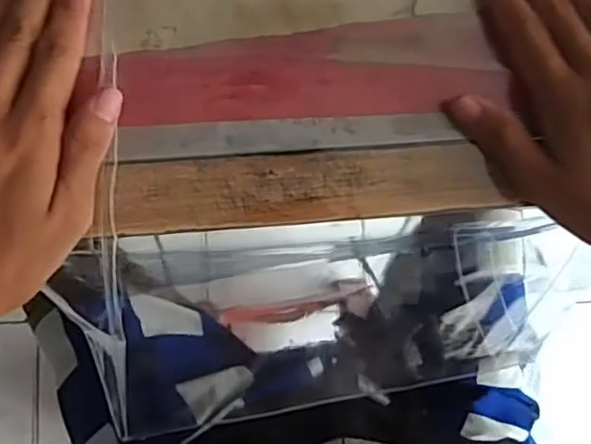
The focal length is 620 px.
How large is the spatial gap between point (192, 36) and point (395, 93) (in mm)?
104

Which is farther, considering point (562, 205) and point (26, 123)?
point (562, 205)

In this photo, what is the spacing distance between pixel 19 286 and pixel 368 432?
0.344 meters

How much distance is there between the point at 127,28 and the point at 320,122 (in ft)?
0.335

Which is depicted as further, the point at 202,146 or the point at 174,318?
the point at 174,318

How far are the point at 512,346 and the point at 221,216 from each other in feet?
1.164

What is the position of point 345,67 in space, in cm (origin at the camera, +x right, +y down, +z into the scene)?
(2.5, -7.7, 30.1)

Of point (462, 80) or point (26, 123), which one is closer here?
point (26, 123)

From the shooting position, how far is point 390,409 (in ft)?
1.764

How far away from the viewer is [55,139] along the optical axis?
0.272 meters

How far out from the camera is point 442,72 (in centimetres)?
31.0

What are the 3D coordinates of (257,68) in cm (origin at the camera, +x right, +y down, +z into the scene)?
(-1.8, -7.5, 29.9)

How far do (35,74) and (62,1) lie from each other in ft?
0.124

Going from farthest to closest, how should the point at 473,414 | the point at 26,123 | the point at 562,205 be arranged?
the point at 473,414, the point at 562,205, the point at 26,123

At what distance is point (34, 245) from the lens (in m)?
0.262

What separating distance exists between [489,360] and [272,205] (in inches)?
12.63

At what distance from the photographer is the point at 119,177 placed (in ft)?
0.966

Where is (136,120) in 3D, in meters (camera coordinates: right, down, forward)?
(-0.075, -0.048, 0.295)

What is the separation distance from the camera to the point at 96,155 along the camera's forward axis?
280 mm

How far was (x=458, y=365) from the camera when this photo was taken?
544 millimetres

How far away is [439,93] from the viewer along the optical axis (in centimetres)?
31.1

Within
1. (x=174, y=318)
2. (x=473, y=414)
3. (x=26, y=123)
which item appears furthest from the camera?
(x=174, y=318)

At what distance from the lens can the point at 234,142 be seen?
0.301 m
